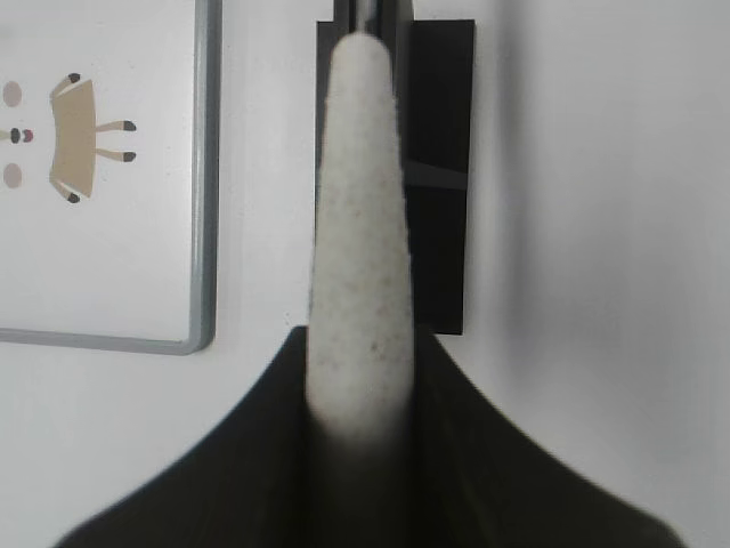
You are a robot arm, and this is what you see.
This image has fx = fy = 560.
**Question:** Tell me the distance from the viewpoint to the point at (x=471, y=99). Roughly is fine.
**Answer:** roughly 28 centimetres

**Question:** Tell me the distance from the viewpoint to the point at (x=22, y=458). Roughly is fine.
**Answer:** roughly 33 centimetres

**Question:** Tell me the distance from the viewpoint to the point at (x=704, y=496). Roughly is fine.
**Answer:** roughly 29 centimetres

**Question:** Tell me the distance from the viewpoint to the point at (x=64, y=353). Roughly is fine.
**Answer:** roughly 32 centimetres

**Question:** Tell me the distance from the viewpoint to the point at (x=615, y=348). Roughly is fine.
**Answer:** roughly 29 centimetres

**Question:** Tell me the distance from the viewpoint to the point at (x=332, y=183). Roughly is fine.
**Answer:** roughly 11 centimetres

